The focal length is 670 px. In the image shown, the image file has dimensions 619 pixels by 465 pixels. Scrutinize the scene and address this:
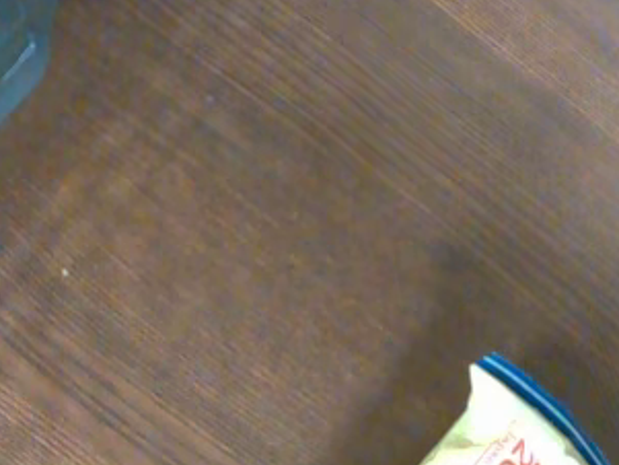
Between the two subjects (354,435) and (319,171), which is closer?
(354,435)

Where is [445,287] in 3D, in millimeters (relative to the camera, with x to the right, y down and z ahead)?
(66, 27, 321)

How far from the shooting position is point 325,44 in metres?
0.35

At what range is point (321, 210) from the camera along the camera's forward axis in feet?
1.06

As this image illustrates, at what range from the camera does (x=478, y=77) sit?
0.35 metres

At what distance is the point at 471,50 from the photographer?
35.9 centimetres

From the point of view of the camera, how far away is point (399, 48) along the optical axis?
35.4cm

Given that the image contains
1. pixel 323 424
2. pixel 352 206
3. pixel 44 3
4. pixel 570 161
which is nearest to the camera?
pixel 44 3

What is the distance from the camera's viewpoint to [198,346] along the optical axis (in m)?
0.30

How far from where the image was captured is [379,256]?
0.32 meters

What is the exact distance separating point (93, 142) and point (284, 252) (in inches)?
4.05

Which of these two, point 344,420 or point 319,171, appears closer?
point 344,420

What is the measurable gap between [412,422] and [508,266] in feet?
0.30

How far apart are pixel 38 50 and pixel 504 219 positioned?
0.23m

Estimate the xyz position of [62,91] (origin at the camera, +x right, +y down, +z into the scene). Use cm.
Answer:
(-11.6, -6.6, 32.5)

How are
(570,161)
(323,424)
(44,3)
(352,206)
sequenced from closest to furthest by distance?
(44,3) → (323,424) → (352,206) → (570,161)

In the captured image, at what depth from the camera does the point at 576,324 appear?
12.76 inches

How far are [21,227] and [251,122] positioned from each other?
117mm

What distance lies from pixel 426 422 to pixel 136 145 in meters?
0.19

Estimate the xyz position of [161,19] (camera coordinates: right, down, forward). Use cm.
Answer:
(-7.3, -10.5, 34.1)

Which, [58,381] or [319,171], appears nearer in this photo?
[58,381]

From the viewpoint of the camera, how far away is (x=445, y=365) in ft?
1.02

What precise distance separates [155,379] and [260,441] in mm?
54
